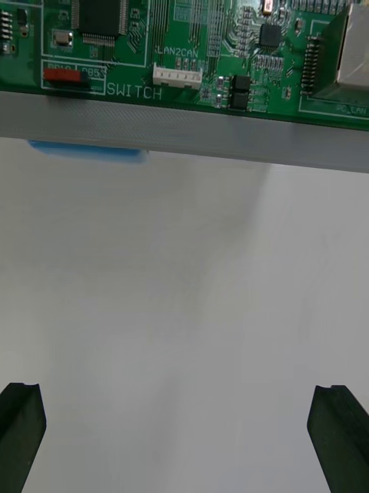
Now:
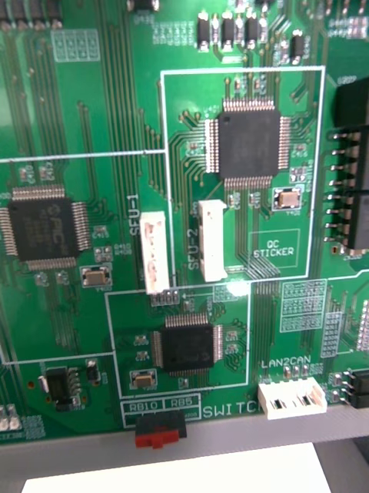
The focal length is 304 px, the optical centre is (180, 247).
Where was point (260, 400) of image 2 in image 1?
[153, 79]
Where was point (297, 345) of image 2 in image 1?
[187, 37]
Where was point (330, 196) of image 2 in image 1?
out of view
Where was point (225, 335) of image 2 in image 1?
[130, 11]
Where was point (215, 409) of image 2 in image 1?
[117, 87]
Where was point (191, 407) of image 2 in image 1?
[98, 80]
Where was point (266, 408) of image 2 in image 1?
[154, 73]
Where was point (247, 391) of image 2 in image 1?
[144, 75]
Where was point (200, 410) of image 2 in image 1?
[104, 85]
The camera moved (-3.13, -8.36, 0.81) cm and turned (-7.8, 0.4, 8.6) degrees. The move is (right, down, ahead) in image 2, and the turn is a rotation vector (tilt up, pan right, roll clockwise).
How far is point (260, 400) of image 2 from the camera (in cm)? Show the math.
Same point in image 1: (153, 79)
Lens distortion: small
With the camera's turn undone = (153, 79) rotated by (7.8, -0.4, -8.6) degrees = (118, 27)
Disparity in y = 27 - 400 = -373 px
Pixels from centre = 27 - 247 = -220 px
Depth = (focal length * move down - pixels from centre * move ahead) / disparity = (304 * (-8.36) - (-220) * 0.81) / (-373) = (-2541.44 - (-178.2)) / (-373) = -2363.24 / (-373) = 6.3 cm
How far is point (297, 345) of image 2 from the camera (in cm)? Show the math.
Same point in image 1: (187, 37)
Lens distortion: small
With the camera's turn undone = (187, 37) rotated by (7.8, -0.4, -8.6) degrees = (147, -29)
Disparity in y = -29 - 345 = -374 px
Pixels from centre = -29 - 247 = -276 px
Depth = (focal length * move down - pixels from centre * move ahead) / disparity = (304 * (-8.36) - (-276) * 0.81) / (-374) = (-2541.44 - (-223.56)) / (-374) = -2317.88 / (-374) = 6.2 cm
